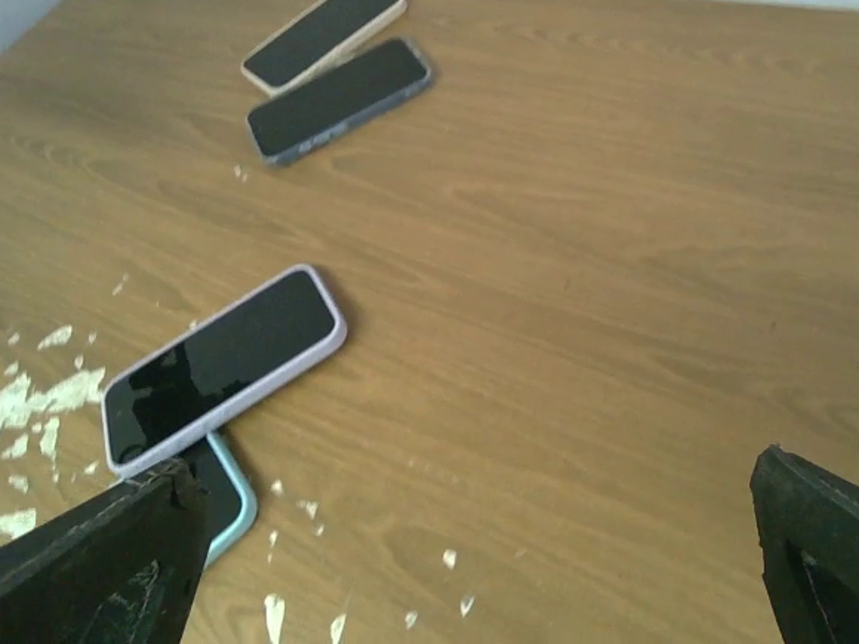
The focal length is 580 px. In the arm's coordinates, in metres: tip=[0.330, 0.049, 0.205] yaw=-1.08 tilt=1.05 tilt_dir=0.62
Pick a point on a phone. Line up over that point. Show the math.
Phone: pixel (215, 370)
Going straight down, the gripper lands at: (573, 598)
Gap right in the picture ≈ -0.198 m
Gap up in the picture ≈ 0.122 m
Picture right, in the arm's axes = (cos(yaw), sin(yaw)) = (cos(-1.08), sin(-1.08)) = (0.471, -0.882)
Picture up, in the arm's axes = (-sin(yaw), cos(yaw)) = (0.882, 0.471)
Move = gap right × picture right + gap up × picture up = -0.198 × (0.471, -0.882) + 0.122 × (0.882, 0.471) = (0.014, 0.232) m
New position = tip + move = (0.330, 0.049) + (0.014, 0.232) = (0.344, 0.281) m
Distance to move = √(0.014² + 0.232²) = 0.232 m
Already lined up (within 0.02 m)? 0.232 ≥ 0.02, so no
